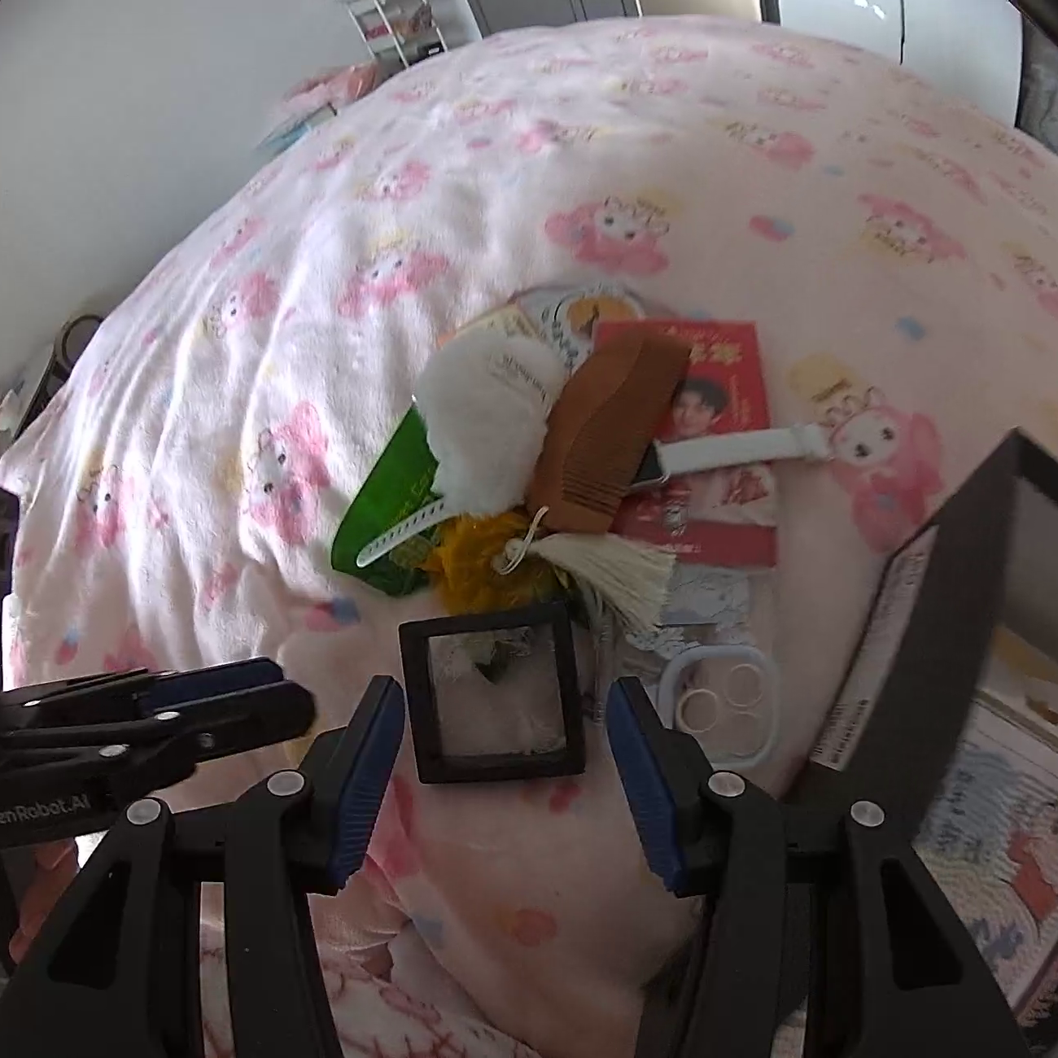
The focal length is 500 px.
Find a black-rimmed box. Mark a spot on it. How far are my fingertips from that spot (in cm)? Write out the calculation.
Where the fingertips would meet: at (509, 693), depth: about 12.9 cm
Black-rimmed box: at (493, 696), depth: about 20.5 cm
Ahead = object depth - fingertip depth = 20.5 - 12.9 = 7.6 cm
Right of the fingertips: about -0.6 cm
Down from the fingertips: about 2.3 cm
Straight-line distance = sqrt(ahead^2 + right^2 + down^2) = sqrt(7.6^2 + (-0.6)^2 + 2.3^2) = 8.0 cm
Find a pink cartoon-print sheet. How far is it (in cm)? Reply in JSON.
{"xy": [235, 376], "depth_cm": 32.2}
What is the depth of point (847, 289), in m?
0.22
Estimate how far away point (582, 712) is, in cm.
19.1
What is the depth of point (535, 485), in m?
0.22
